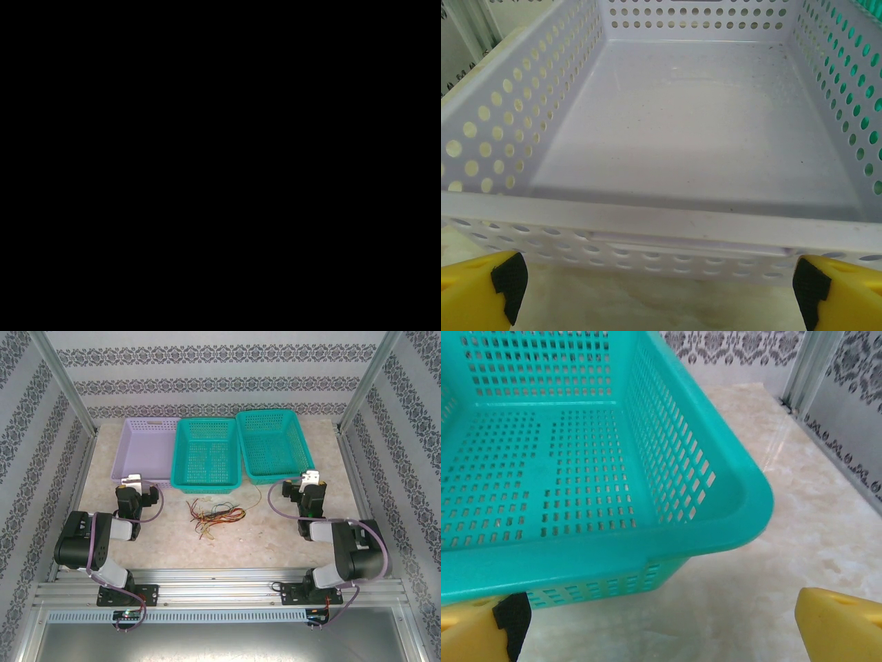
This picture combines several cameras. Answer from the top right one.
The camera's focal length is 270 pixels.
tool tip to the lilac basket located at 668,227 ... 1.5 centimeters.
